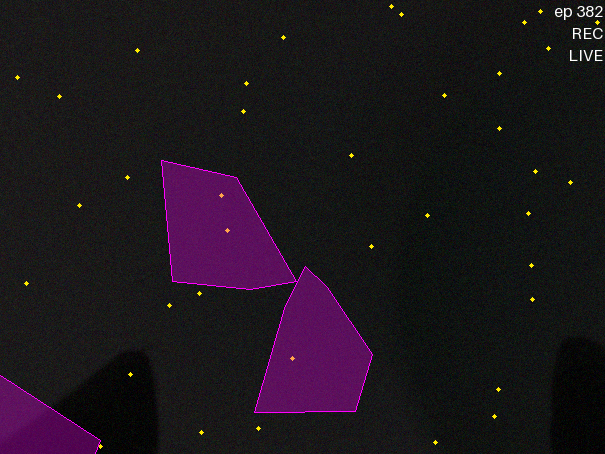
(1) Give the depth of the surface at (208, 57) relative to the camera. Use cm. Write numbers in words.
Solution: Twenty-one centimetres
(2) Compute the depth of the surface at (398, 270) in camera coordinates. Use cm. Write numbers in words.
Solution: Twenty-one centimetres
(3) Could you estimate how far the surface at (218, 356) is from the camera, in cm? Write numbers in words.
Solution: Twenty centimetres
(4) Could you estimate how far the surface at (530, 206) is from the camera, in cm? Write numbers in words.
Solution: Twenty-two centimetres
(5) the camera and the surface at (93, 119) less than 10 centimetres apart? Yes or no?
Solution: No
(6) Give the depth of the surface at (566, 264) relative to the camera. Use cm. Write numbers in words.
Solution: Twenty-two centimetres
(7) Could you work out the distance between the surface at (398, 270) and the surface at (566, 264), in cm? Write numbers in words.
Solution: Six centimetres
